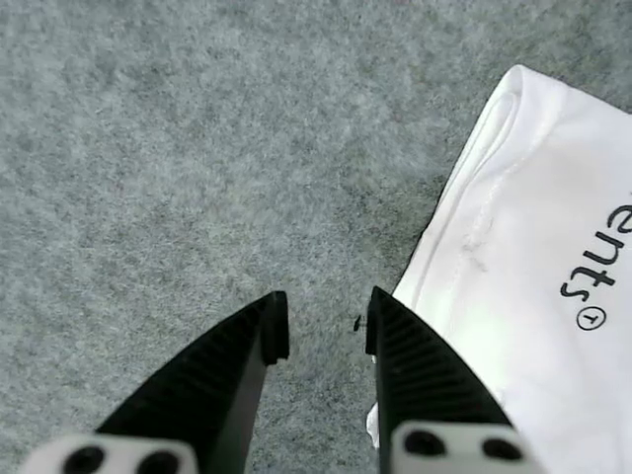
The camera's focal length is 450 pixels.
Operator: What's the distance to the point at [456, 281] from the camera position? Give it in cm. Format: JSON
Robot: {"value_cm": 18.2}
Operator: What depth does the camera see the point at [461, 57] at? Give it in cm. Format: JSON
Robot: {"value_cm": 15.7}
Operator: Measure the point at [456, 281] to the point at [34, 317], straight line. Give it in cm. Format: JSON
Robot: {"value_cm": 17.9}
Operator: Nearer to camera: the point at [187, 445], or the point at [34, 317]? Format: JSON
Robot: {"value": "point at [187, 445]"}
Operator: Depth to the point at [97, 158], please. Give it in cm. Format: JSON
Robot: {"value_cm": 17.0}
